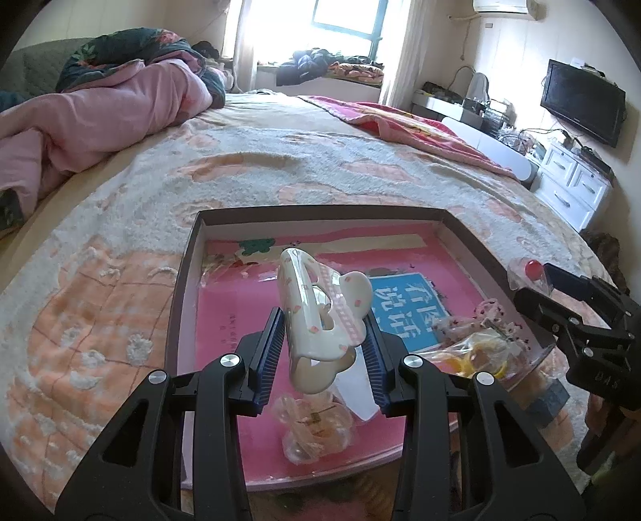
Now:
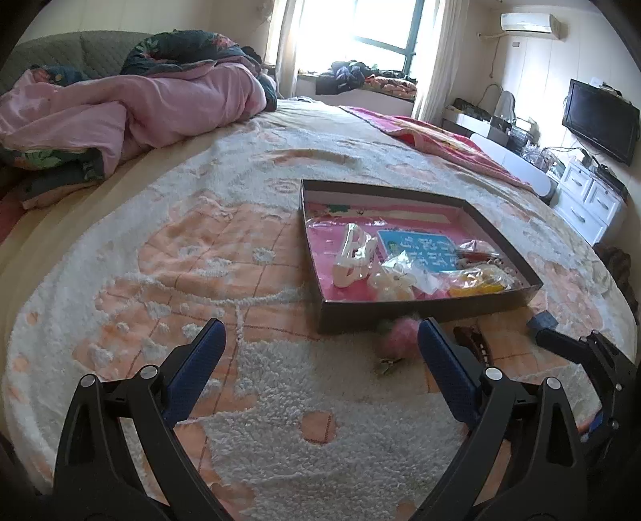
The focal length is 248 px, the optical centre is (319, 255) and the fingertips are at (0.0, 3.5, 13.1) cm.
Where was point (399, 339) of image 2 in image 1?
out of view
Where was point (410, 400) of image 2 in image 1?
out of view
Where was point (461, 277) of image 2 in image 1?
[443, 362]
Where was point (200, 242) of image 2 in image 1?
[81, 322]
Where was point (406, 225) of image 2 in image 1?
[358, 263]
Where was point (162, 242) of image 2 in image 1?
[46, 324]
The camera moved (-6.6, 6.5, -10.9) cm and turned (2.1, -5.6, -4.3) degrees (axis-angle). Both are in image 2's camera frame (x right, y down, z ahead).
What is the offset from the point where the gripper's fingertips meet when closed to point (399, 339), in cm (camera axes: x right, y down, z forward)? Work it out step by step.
Match in image 1: out of view, so can't triangulate
Depth ≈ 16.1 cm
Right of the camera ≈ 5.6 cm
Down from the camera ≈ 5.9 cm
From the fingertips = (right, down, depth) − fingertips = (5.6, 5.9, 16.1) − (0.0, 3.5, 13.1) = (5.6, 2.4, 3.0) cm
Between the fingers? no
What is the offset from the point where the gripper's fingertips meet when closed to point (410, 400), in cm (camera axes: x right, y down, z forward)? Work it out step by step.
Match in image 1: out of view, so can't triangulate
Depth ≈ 14.8 cm
Right of the camera ≈ 6.6 cm
Down from the camera ≈ 10.5 cm
From the fingertips = (right, down, depth) − fingertips = (6.6, 10.5, 14.8) − (0.0, 3.5, 13.1) = (6.6, 7.0, 1.7) cm
Between the fingers? no
